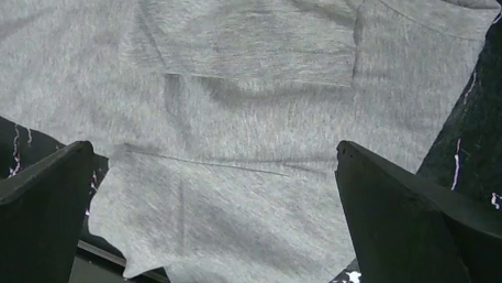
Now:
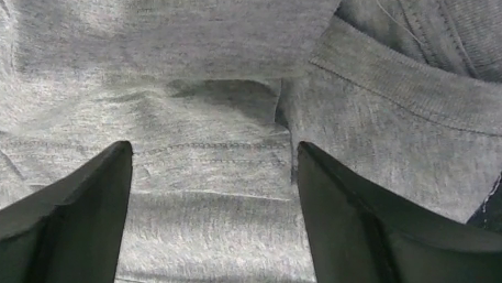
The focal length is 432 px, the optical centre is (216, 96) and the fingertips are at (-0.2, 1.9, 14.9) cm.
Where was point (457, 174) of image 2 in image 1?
[451, 64]
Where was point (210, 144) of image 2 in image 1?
[305, 50]
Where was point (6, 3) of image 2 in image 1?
out of view
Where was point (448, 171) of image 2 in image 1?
[446, 62]
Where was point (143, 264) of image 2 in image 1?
[227, 151]
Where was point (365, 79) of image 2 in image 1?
[405, 10]
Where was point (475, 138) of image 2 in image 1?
[461, 41]
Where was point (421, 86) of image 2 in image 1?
[435, 11]
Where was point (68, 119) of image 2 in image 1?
[214, 27]
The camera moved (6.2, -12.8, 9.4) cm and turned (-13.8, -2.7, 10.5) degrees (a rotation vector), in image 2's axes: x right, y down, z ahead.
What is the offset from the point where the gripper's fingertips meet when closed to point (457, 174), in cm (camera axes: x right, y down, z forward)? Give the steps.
In image 1: (451, 64)
Lens distortion: small
With the camera's turn undone = (451, 64) rotated by (13.8, 2.7, -10.5) degrees = (473, -96)
Shift in y = -96 - 174 = -270 px
Pixels from centre = -96 - 96 = -192 px
Depth = (focal length · move down - pixels from centre · move ahead) / shift = (432 · (-12.8) - (-192) · 9.4) / (-270) = (-5529.6 - (-1804.8)) / (-270) = -3724.8 / (-270) = 13.8 cm
Right of the camera = (x - centre x) · depth / focal length = (457 - 216) · 13.8 / 432 = 7.7 cm
Down from the camera = (y - centre y) · depth / focal length = (174 - 96) · 13.8 / 432 = 2.5 cm
From the fingertips = (right, down, depth) - fingertips = (7.7, 2.5, 13.8) - (-0.2, 1.9, 14.9) = (7.9, 0.6, -1.1) cm
Between the fingers? no
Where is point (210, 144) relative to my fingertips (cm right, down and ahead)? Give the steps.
In image 1: (305, 50)
Lens distortion: small
With the camera's turn undone = (305, 50) rotated by (13.8, 2.7, -10.5) degrees = (312, -80)
Shift in y = -80 - 144 = -224 px
Pixels from centre = -80 - 96 = -176 px
Depth = (focal length · move down - pixels from centre · move ahead) / shift = (432 · (-12.8) - (-176) · 9.4) / (-224) = (-5529.6 - (-1654.4)) / (-224) = -3875.2 / (-224) = 17.3 cm
Right of the camera = (x - centre x) · depth / focal length = (210 - 216) · 17.3 / 432 = -0.2 cm
Down from the camera = (y - centre y) · depth / focal length = (144 - 96) · 17.3 / 432 = 1.9 cm
From the fingertips = (right, down, depth) - fingertips = (-0.2, 1.9, 17.3) - (-0.2, 1.9, 14.9) = (0.0, 0.0, 2.4) cm
Between the fingers? no
